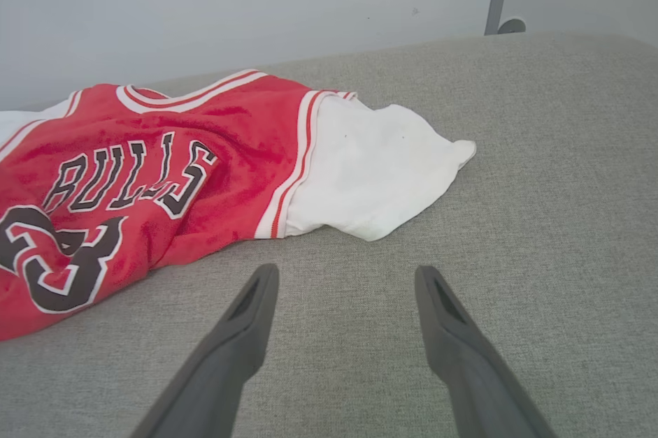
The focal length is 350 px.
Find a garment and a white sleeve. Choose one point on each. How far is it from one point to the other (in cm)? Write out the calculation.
Garment: at (110, 185), depth ~ 25.9 cm
White sleeve: at (384, 168), depth ~ 22.6 cm
Difference in the image plane ~ 20.3 cm
Depth difference = 25.9 - 22.6 = 3.3 cm
Distance = sqrt(difference in the image plane**2 + depth difference**2) = sqrt(20.3**2 + 3.3**2) = 20.6 cm
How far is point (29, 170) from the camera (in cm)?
27.8
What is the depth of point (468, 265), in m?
0.200
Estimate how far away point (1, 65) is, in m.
0.498
